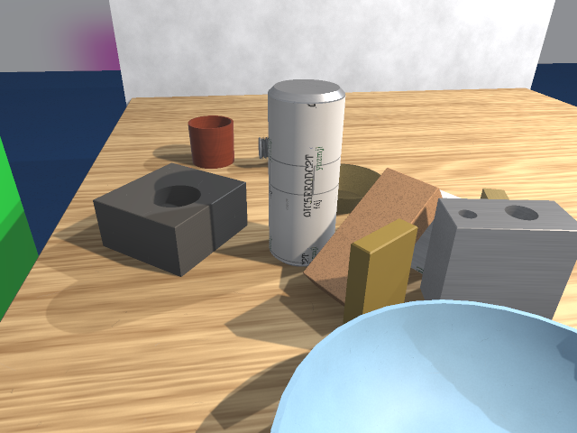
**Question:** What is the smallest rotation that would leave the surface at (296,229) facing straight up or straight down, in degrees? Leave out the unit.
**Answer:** 90

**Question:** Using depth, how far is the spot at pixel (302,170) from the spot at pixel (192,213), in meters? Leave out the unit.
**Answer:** 0.091

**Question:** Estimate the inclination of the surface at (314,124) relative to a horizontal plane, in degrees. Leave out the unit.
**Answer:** 90

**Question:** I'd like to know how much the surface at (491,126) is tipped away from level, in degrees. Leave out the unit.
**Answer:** 0

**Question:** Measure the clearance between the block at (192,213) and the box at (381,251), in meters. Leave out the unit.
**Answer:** 0.132

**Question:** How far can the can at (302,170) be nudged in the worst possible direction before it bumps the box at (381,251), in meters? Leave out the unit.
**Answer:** 0.068

